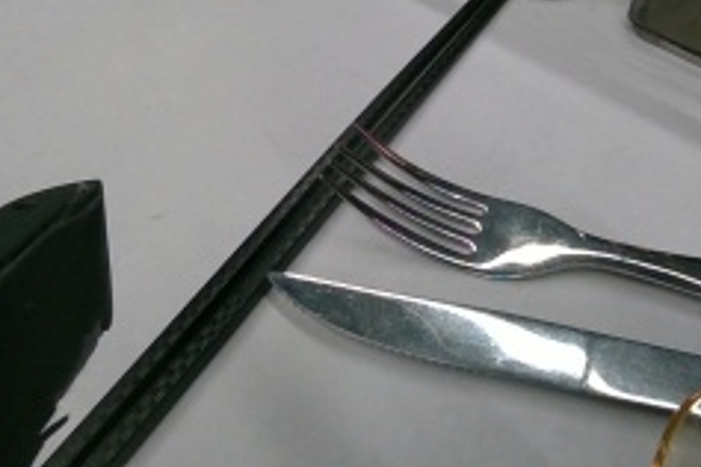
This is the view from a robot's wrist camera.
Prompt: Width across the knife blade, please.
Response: 0.6 inches

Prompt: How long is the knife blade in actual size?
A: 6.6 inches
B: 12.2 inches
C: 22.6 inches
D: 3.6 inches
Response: D: 3.6 inches

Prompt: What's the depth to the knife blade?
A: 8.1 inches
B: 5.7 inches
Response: B: 5.7 inches

